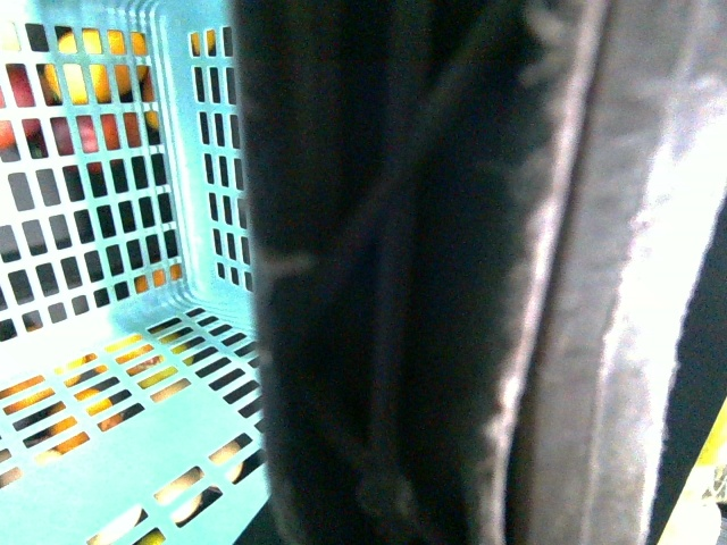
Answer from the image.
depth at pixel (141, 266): 34.3 cm
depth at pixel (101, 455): 23.7 cm
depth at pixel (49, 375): 29.4 cm
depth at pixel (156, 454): 23.9 cm
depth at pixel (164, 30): 29.2 cm
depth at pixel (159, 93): 30.4 cm
